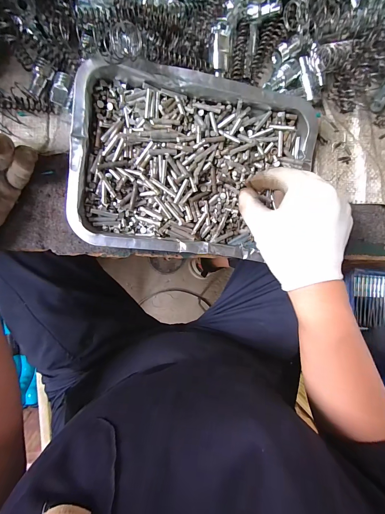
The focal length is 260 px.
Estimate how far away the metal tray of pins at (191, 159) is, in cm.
27.5
